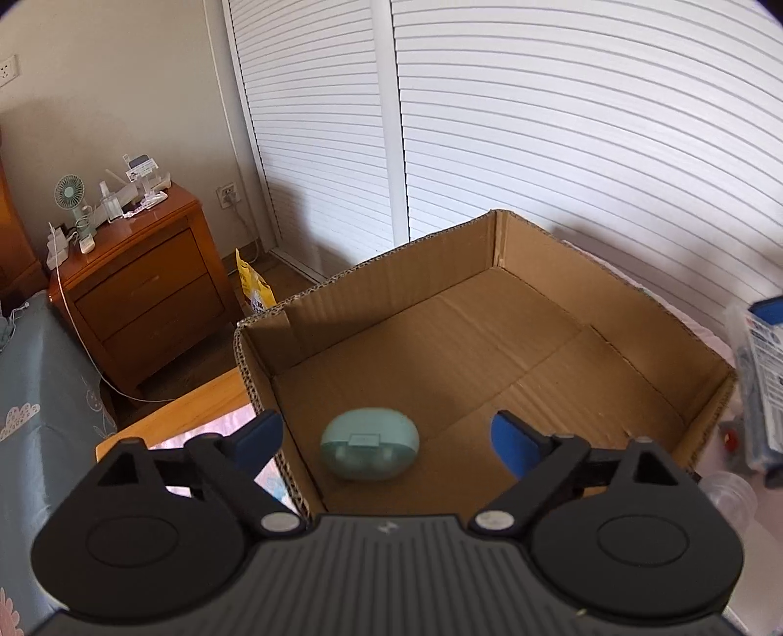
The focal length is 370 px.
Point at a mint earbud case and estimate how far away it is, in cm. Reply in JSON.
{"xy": [370, 451], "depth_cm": 20.1}
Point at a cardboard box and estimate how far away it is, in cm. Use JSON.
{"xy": [607, 274], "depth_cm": 23.2}
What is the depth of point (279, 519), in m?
0.06
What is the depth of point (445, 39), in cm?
42.9
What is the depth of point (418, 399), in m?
0.25
